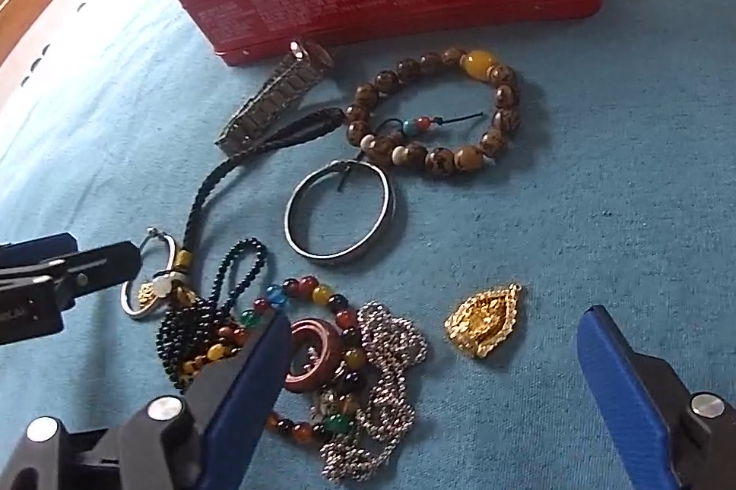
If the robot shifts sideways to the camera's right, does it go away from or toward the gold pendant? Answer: toward
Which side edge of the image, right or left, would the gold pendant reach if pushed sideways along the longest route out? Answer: left
